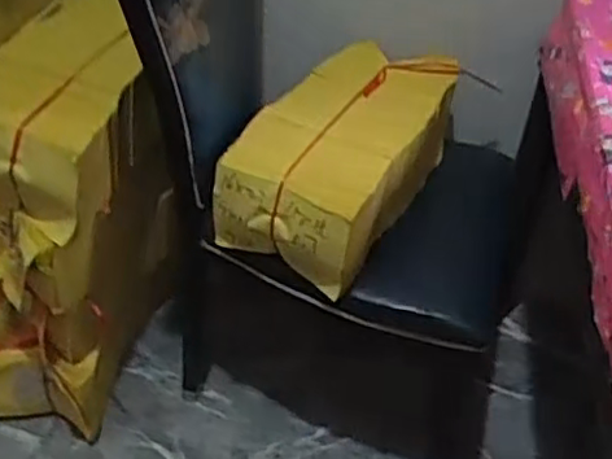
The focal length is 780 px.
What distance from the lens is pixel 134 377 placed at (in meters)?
1.586

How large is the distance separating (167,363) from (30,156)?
59.0cm

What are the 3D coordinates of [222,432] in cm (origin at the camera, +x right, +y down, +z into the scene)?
(-16.1, 39.0, 150.2)

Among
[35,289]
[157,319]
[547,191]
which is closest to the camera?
[35,289]

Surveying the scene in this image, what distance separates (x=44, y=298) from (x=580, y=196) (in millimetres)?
867

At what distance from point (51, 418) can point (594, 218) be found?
1.078 meters

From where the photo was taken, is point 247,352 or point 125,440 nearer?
point 125,440

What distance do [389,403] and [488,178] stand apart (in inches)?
21.83

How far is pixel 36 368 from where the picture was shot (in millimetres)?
1422

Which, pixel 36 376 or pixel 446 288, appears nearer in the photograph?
pixel 36 376

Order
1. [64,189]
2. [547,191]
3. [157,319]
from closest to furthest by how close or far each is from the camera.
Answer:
[64,189] → [547,191] → [157,319]

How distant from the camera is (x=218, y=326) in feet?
5.318

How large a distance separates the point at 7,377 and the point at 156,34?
72.3 centimetres

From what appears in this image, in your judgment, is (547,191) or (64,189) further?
(547,191)

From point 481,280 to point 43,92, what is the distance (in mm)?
957

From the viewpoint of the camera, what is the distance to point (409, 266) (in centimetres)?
165.0

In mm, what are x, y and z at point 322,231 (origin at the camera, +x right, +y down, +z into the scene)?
(23, 3, 1127)

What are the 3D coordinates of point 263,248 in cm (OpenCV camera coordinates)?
(-6.6, 2.9, 122.5)

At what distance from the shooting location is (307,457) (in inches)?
57.84

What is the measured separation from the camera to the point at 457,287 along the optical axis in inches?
66.70

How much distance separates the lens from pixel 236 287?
5.061ft

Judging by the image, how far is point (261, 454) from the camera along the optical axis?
1.473 meters

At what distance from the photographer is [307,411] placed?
1713 mm
